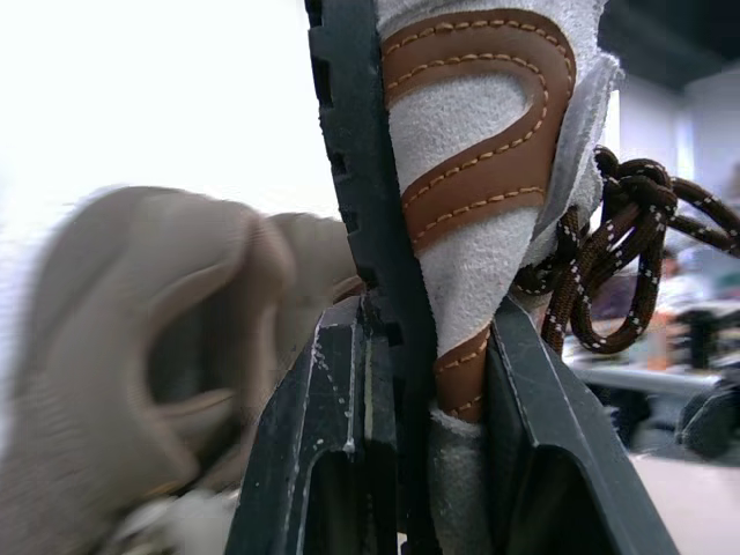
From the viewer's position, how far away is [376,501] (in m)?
0.06

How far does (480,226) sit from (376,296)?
19 mm

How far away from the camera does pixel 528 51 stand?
64 millimetres

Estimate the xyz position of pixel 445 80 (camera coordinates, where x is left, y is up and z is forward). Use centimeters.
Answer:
(-1.0, 2.8, 6.4)

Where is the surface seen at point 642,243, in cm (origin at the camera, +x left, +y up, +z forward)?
(-5.4, 0.7, 9.1)

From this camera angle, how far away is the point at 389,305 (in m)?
0.07

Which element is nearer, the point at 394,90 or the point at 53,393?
the point at 394,90

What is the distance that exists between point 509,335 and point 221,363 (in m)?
0.12

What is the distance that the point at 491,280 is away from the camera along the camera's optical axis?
0.06 meters

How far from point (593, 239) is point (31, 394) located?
0.16 meters

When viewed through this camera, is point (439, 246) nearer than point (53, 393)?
Yes

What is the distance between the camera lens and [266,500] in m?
0.05

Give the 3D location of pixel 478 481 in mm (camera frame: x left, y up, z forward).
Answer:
(-15, -30, 66)

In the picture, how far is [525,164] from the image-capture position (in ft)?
0.21

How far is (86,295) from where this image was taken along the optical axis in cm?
13.2

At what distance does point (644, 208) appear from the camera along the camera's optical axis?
92 millimetres

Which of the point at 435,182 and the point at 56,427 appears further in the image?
the point at 56,427

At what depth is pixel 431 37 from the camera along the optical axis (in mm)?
64

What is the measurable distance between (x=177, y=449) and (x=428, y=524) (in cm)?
7.8

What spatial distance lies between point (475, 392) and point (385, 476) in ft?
0.06

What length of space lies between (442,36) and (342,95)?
16 millimetres
